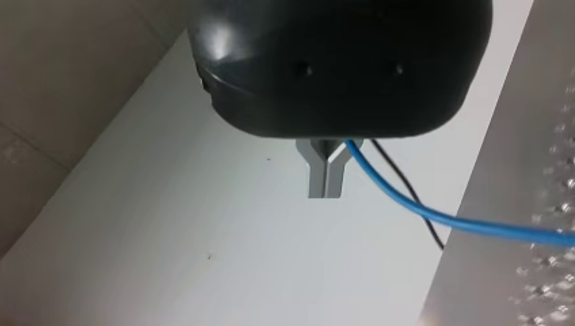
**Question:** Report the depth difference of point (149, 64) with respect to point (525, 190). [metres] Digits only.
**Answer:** 2.05

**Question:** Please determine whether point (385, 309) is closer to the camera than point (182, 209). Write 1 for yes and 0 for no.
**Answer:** 1

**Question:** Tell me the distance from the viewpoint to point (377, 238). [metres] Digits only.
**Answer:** 1.08

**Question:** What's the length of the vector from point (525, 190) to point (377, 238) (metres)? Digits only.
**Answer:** 0.81

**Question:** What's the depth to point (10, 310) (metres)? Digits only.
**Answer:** 1.64

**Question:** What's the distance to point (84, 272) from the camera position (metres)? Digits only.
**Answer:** 1.58

